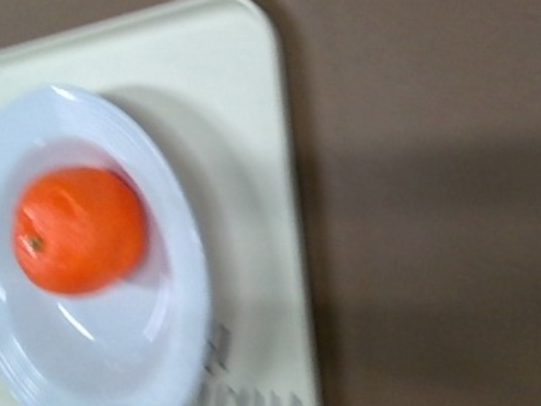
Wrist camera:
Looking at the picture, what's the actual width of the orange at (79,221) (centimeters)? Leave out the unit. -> 7.3
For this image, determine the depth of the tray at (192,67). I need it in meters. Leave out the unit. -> 0.374
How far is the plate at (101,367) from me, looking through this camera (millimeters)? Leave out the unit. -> 445
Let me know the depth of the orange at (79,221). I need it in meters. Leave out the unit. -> 0.361
